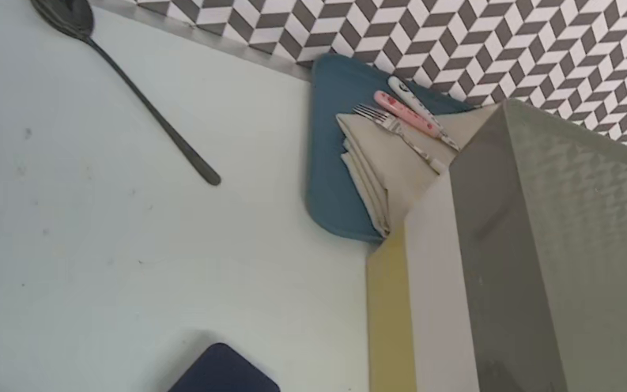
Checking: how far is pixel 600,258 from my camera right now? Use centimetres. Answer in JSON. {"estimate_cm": 30.7}
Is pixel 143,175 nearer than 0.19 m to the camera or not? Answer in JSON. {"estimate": false}
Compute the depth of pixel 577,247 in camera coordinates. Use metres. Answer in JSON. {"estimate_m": 0.303}
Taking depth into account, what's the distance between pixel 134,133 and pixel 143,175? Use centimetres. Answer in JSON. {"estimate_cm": 3.5}
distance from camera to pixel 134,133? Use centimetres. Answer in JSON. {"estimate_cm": 47.5}
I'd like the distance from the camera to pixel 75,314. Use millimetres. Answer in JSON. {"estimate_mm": 398}
